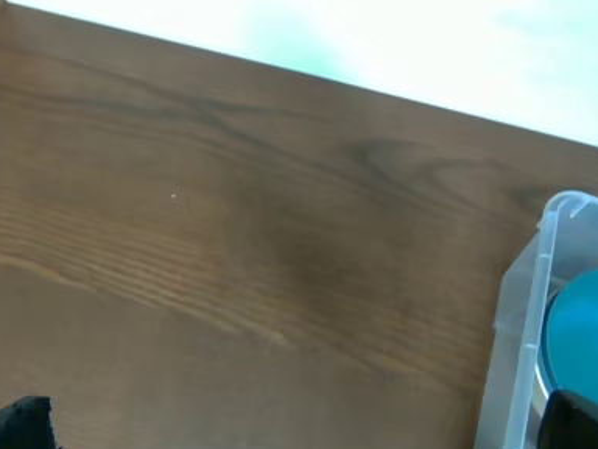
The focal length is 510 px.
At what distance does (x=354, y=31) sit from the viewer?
599 mm

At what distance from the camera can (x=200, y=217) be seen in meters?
0.565

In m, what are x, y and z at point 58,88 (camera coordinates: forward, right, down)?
(0.632, -0.303, -0.171)

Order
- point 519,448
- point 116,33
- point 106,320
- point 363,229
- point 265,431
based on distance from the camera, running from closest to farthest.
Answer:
point 519,448 → point 265,431 → point 106,320 → point 363,229 → point 116,33

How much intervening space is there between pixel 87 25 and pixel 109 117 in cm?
16.2

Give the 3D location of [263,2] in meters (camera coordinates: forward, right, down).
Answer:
(0.594, -0.041, -0.258)

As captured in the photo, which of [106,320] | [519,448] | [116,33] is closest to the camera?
[519,448]

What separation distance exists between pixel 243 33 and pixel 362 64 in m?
0.154

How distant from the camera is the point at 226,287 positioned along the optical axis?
530mm

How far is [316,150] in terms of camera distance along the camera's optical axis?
618 mm

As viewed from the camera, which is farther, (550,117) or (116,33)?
(116,33)

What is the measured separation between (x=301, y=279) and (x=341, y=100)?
0.252m

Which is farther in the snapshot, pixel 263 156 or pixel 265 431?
pixel 263 156

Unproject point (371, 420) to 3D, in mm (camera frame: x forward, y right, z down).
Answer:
(481, 69, 188)

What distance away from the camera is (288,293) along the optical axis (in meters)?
0.532

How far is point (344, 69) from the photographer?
25.68 inches

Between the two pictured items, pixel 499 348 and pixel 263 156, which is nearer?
pixel 499 348

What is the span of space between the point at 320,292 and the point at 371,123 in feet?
0.772

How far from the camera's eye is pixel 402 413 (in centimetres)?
48.5

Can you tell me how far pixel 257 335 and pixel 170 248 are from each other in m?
0.135

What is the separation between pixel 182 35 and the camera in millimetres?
668

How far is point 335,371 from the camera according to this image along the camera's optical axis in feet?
1.637

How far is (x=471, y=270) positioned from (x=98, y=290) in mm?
401
